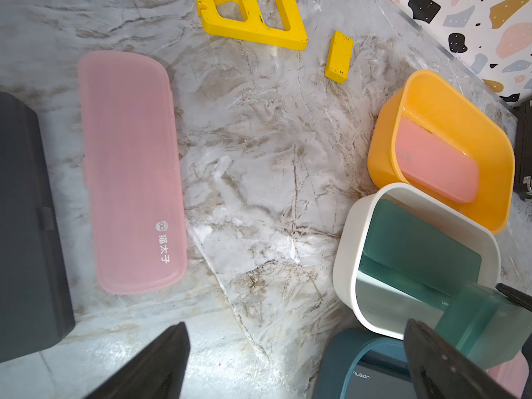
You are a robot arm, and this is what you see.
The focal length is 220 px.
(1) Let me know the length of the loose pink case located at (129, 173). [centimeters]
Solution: 21.7 centimeters
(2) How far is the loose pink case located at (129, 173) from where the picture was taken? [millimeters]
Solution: 214 millimeters
